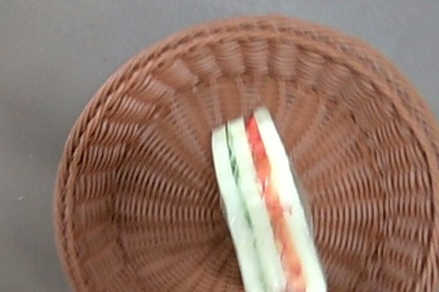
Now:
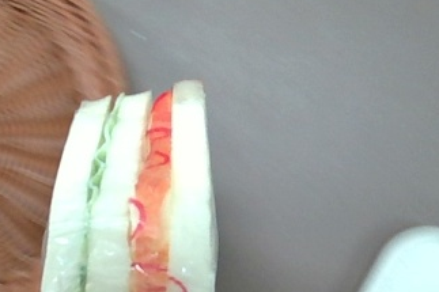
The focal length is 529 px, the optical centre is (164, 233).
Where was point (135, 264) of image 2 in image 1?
out of view
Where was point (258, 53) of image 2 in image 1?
out of view
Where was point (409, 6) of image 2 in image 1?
out of view
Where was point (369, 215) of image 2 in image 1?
out of view
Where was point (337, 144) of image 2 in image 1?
out of view
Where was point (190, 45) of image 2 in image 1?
out of view
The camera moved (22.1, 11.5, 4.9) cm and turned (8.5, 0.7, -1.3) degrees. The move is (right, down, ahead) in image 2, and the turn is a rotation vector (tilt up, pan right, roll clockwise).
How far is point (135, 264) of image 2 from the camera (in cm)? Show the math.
Same point in image 1: out of view, so can't triangulate
Depth by eye ≈ 13.7 cm
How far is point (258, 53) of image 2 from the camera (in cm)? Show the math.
Same point in image 1: out of view, so can't triangulate
Depth by eye ≈ 36.3 cm
